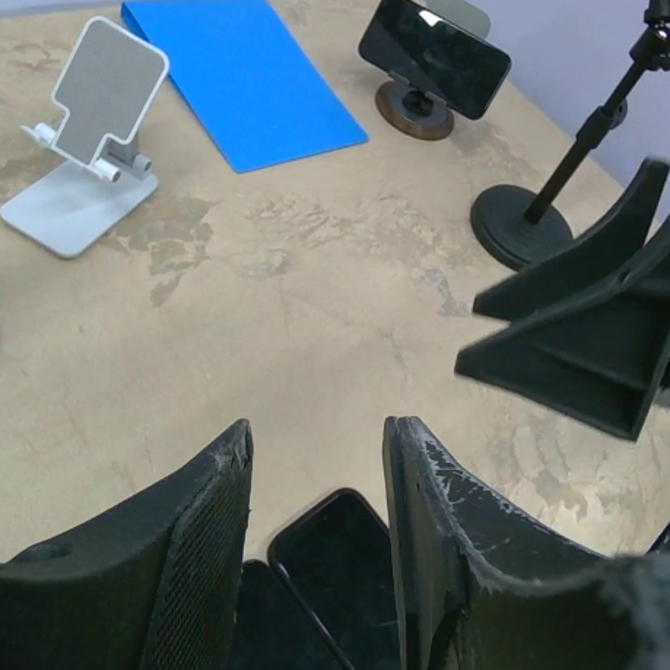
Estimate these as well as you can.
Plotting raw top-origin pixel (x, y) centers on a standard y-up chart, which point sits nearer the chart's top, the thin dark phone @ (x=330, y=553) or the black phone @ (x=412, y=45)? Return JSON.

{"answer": "the thin dark phone"}

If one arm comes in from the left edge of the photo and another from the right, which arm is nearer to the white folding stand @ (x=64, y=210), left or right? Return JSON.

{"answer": "left"}

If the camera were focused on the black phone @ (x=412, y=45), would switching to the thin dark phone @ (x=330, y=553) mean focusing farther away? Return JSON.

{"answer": "no"}

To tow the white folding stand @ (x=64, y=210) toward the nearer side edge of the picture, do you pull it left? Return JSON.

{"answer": "yes"}

